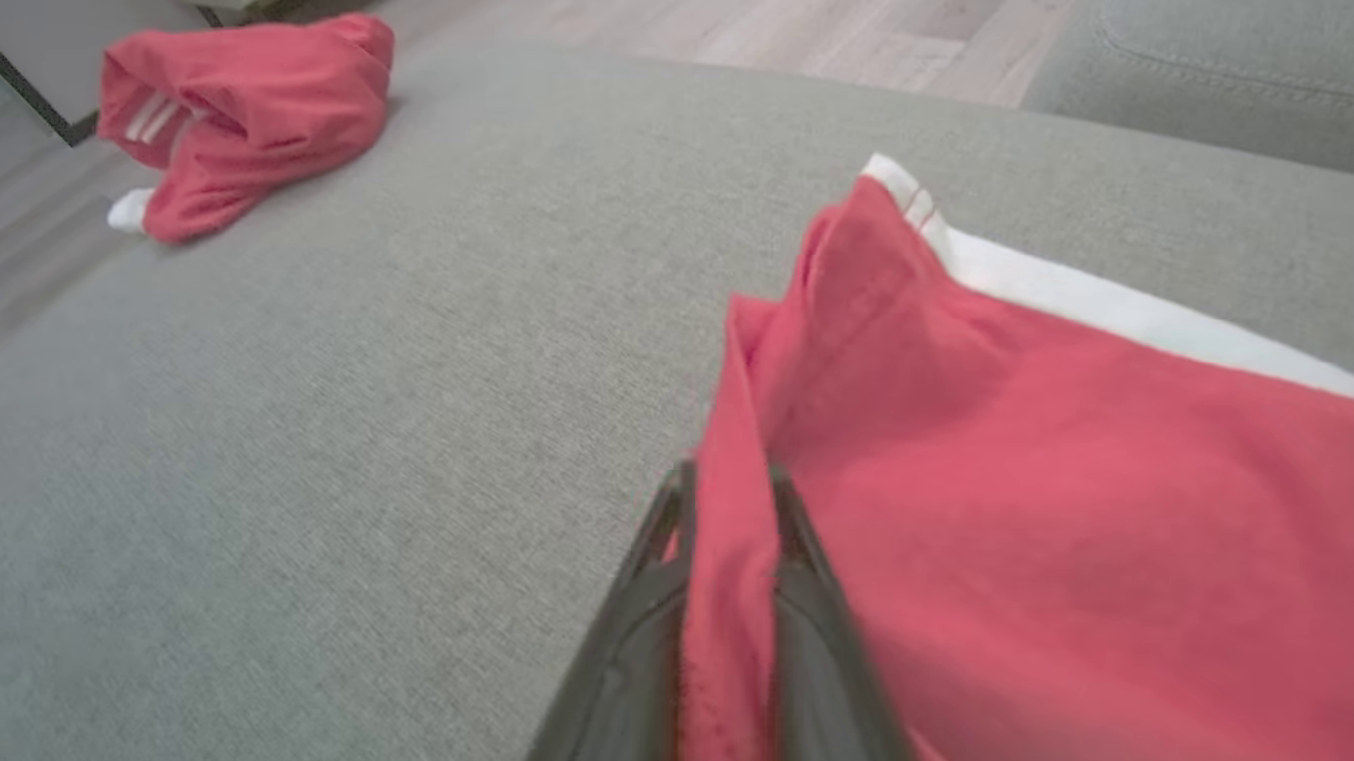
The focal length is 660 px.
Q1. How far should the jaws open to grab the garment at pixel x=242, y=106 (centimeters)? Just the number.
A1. 9.2

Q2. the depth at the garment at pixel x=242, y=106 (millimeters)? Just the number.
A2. 336

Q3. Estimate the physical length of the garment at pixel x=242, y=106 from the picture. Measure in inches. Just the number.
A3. 6.3

